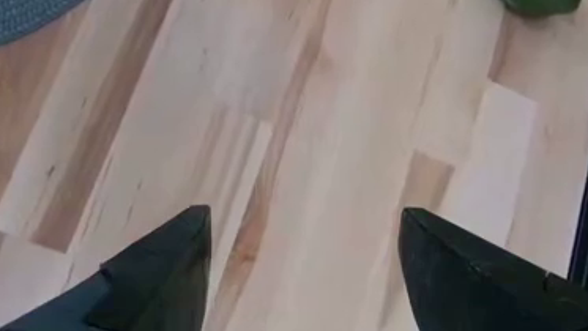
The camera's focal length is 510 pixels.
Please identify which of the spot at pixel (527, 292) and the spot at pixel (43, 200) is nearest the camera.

the spot at pixel (527, 292)

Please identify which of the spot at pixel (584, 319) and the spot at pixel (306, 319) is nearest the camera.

the spot at pixel (584, 319)

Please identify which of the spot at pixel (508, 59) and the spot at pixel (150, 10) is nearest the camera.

the spot at pixel (150, 10)

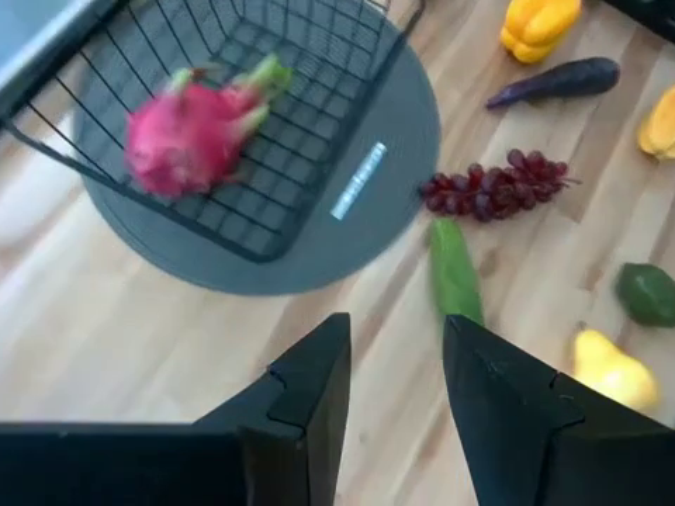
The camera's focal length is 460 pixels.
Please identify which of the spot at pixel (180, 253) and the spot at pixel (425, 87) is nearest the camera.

the spot at pixel (180, 253)

